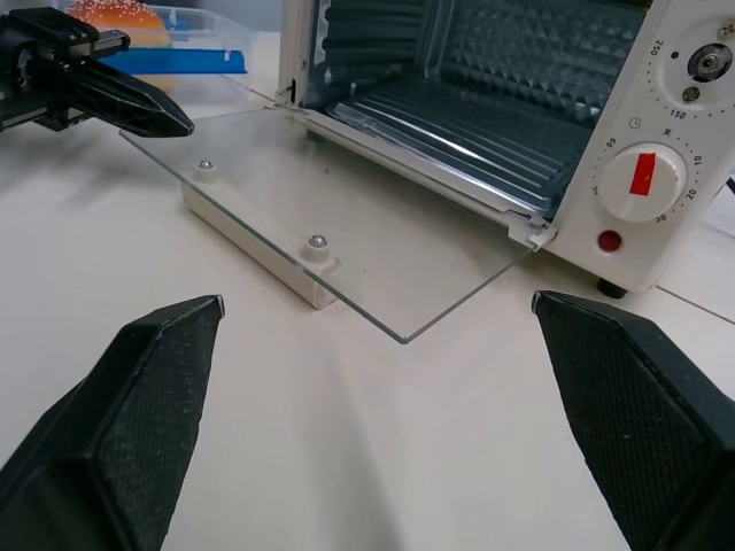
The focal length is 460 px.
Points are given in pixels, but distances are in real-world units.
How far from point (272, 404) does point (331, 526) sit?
5.6 centimetres

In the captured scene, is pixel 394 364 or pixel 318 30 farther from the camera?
pixel 318 30

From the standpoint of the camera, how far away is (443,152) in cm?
34.4

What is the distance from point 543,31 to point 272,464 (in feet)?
1.413

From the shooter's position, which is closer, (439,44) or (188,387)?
(188,387)

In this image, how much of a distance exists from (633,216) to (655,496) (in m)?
0.215

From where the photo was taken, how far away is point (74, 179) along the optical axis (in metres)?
0.308

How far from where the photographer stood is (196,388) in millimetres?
87

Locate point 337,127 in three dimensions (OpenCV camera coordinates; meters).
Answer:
(-0.019, -0.116, 0.353)

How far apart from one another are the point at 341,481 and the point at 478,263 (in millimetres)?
177

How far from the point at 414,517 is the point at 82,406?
13.0 centimetres

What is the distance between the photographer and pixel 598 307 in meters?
0.084

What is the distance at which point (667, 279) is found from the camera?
1.013ft

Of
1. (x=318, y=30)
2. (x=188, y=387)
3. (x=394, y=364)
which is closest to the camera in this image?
(x=188, y=387)

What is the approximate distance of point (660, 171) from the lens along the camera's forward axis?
224 millimetres

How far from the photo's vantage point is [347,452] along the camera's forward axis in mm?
175

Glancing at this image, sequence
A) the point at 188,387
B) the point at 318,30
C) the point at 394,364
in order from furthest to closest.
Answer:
1. the point at 318,30
2. the point at 394,364
3. the point at 188,387

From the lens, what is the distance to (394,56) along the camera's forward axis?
449 millimetres

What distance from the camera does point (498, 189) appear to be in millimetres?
301

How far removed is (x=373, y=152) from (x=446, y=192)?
0.067 m

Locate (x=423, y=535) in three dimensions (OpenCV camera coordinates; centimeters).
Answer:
(2.1, 8.8, 15.2)

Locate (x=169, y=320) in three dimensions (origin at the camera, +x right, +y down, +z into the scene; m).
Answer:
(-0.034, 0.008, 0.079)

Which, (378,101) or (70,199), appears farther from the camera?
(378,101)
